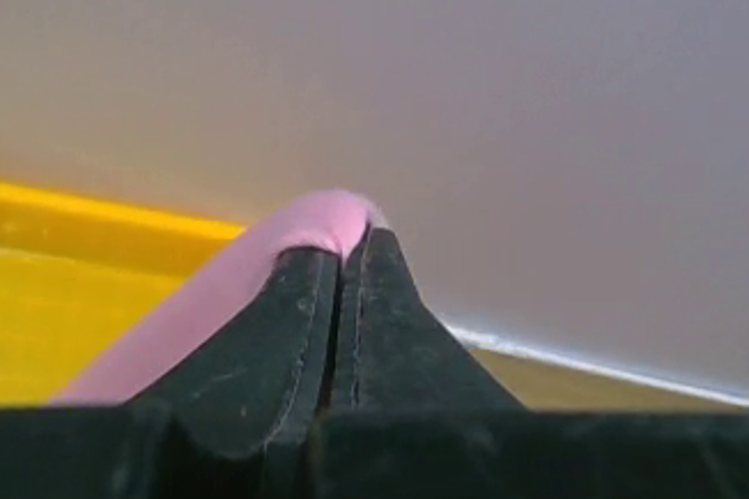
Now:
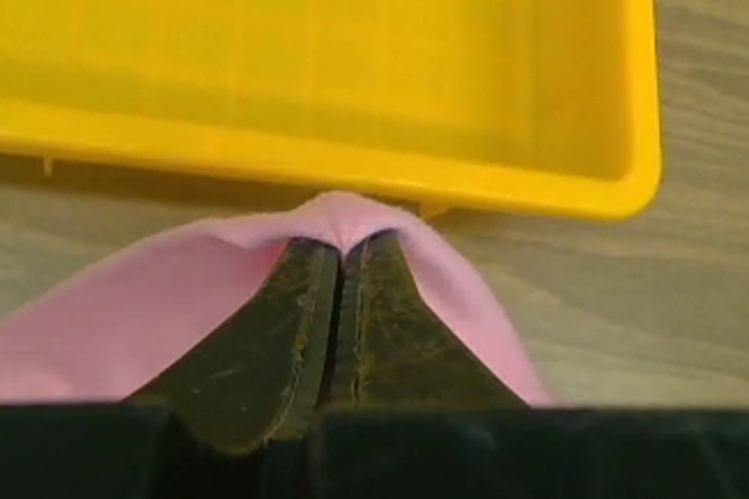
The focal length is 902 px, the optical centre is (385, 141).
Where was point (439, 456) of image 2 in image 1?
on the gripper
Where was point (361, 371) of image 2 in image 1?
on the gripper
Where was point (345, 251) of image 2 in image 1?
on the gripper
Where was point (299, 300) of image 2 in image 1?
on the gripper
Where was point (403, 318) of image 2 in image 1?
on the gripper
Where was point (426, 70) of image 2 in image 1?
out of view
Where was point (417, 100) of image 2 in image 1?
out of view
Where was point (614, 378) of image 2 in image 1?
out of view
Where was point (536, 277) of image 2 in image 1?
out of view
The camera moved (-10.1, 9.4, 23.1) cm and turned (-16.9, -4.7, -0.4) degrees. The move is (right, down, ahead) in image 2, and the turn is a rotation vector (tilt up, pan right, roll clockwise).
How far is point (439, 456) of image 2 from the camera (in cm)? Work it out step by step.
In image 1: it moves with the camera, so can't triangulate
Estimated depth ≈ 3.3 cm
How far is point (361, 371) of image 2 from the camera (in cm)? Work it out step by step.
In image 1: it moves with the camera, so can't triangulate
Estimated depth ≈ 8.5 cm
